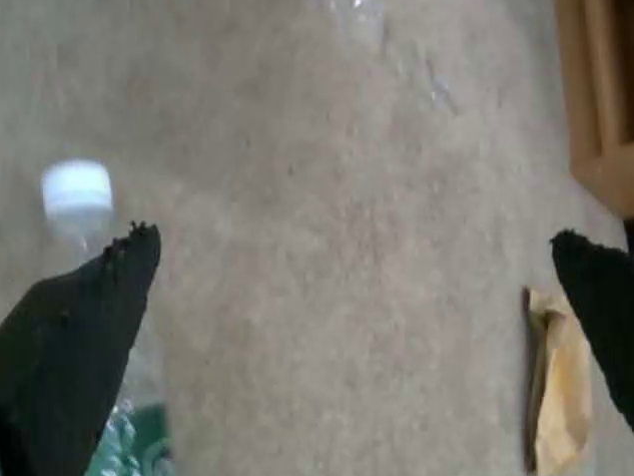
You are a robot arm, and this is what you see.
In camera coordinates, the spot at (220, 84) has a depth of 35.1 cm.
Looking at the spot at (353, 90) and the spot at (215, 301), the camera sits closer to the spot at (215, 301).
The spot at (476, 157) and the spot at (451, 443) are 26.1 cm apart.
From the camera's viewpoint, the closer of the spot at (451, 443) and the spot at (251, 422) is the spot at (251, 422).
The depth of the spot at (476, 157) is 59.5 cm.
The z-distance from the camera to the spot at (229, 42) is 36.1 cm.
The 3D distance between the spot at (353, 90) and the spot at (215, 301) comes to 21.0 cm.
